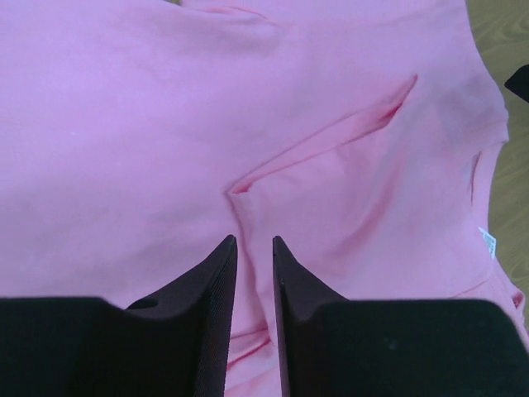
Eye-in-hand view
Query: Does the left half of the photo contain less or more of the white label seen at (489, 239) than the right half? Format: JSON
Result: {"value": "less"}
Query: Would an arrow drawn from the gripper pointing away from the white label seen at (489, 239) aim to the left or right? Format: JSON
Result: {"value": "left"}
